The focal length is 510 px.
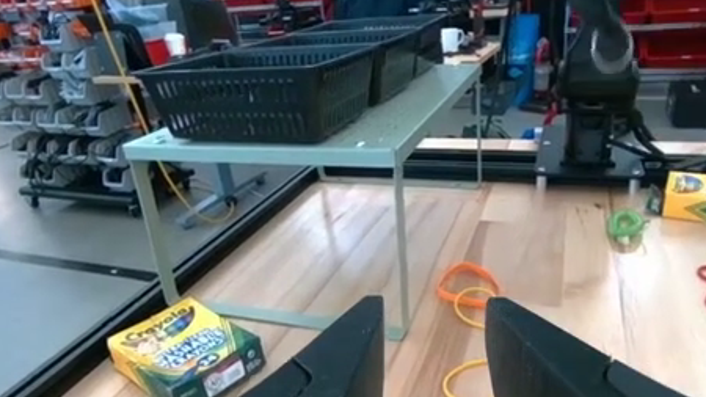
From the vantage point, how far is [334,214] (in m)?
0.624

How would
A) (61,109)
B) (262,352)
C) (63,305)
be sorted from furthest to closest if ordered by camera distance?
1. (61,109)
2. (63,305)
3. (262,352)

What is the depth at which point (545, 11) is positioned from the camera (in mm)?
3441

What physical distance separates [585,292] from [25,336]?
211.5 centimetres

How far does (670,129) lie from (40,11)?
3641 mm

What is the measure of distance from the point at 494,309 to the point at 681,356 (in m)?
0.320

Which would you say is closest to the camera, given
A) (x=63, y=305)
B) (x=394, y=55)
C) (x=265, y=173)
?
(x=394, y=55)

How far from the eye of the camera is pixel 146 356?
0.365m

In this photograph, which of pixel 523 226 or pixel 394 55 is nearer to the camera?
pixel 394 55

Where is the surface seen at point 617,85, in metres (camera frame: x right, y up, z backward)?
(0.290, 0.124, -0.545)

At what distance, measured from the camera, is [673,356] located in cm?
32.9

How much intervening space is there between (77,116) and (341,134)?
2.803 meters

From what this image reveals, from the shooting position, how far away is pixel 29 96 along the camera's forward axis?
9.348 feet

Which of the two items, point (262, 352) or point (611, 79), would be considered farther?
point (611, 79)

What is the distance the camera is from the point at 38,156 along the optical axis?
303.7 cm

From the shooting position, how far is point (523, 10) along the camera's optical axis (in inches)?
136.91

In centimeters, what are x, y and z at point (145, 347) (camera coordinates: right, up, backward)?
(-15.2, -11.0, -37.8)

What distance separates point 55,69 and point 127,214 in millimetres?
807

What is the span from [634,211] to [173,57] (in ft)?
8.156

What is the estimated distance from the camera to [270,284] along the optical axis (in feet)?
1.598

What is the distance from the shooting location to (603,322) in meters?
0.374

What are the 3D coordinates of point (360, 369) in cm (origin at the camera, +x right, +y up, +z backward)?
(0.1, -2.5, -7.3)

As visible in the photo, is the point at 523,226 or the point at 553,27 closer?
the point at 523,226
